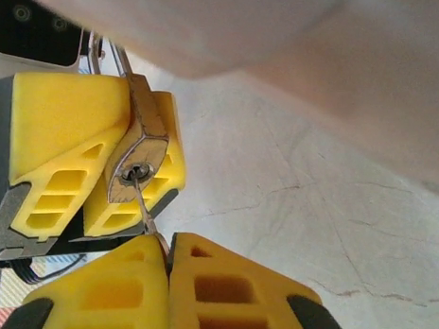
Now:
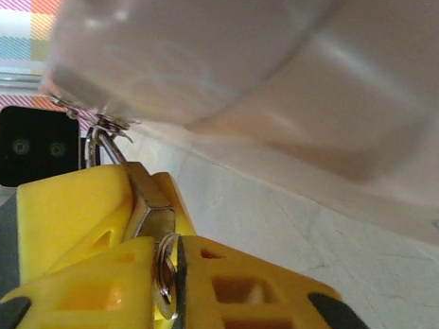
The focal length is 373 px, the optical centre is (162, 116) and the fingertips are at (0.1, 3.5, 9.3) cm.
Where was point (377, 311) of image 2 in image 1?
[341, 234]
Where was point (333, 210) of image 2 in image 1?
[319, 132]
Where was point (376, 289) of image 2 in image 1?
[345, 214]
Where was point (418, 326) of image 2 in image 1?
[377, 252]
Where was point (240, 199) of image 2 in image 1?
[228, 114]
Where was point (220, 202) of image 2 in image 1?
[208, 116]
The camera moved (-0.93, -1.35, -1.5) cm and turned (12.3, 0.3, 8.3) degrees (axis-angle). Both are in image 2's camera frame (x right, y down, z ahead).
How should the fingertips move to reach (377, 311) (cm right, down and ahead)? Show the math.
Match in image 1: (341, 234)
Lens distortion: small, but the shift is too small to rely on once the turn is undone
Estimated depth ≈ 16.6 cm
Right of the camera ≈ 9.7 cm
Down from the camera ≈ 8.8 cm
From the fingertips = (right, down, depth) − fingertips = (9.7, 8.8, 16.6) − (0.1, 3.5, 9.3) = (9.6, 5.3, 7.3) cm
Between the fingers? no
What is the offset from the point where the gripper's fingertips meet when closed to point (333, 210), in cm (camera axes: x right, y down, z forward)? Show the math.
Match in image 1: (319, 132)
Lens distortion: small
Corrected for the turn = (319, 132) rotated by (-12.3, -0.3, -8.3) degrees = (327, 190)
Shift in y = 190 − 210 = -20 px
Pixels from centre = 190 − 116 = 74 px
Depth = (focal length × move down − pixels from centre × move ahead) ÷ shift = (373 × (-1.35) − 74 × (-1.5)) ÷ (-20) = (-503.55 − (-111)) ÷ (-20) = -392.55 ÷ (-20) = 19.6 cm
Right of the camera = (x − centre x) × depth ÷ focal length = (333 − 162) × 19.6 ÷ 373 = 9.0 cm
Down from the camera = (y − centre y) × depth ÷ focal length = (210 − 116) × 19.6 ÷ 373 = 4.9 cm
From the fingertips = (right, down, depth) − fingertips = (9.0, 4.9, 19.6) − (0.1, 3.5, 9.3) = (8.9, 1.4, 10.3) cm
Between the fingers? no
